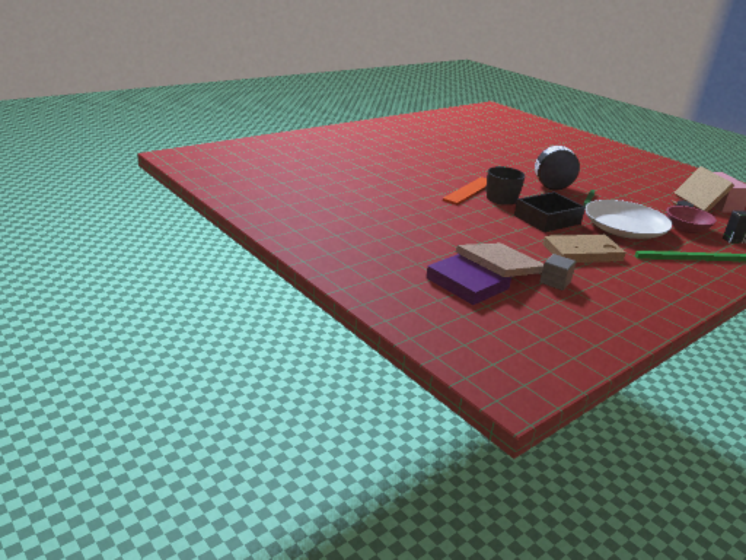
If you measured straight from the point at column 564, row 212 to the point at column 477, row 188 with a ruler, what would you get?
20 centimetres
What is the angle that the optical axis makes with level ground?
29 degrees
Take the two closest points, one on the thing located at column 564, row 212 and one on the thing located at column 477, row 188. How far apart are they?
10 centimetres
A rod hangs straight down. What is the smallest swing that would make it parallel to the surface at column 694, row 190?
38 degrees
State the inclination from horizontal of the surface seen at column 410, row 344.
1 degree
